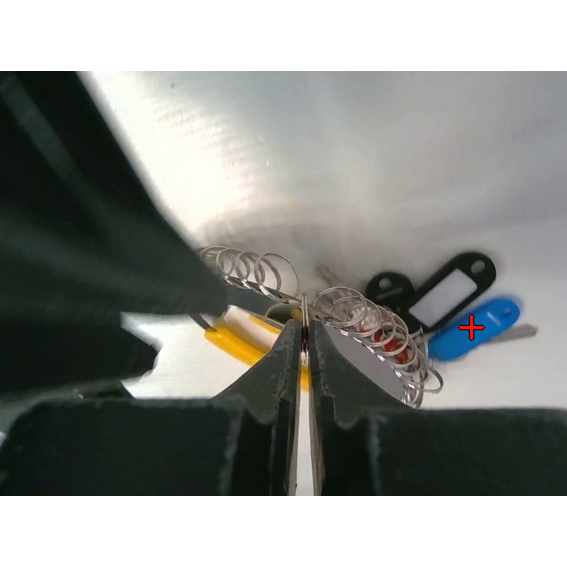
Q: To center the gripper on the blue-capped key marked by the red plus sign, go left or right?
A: right
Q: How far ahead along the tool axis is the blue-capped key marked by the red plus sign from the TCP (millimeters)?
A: 18
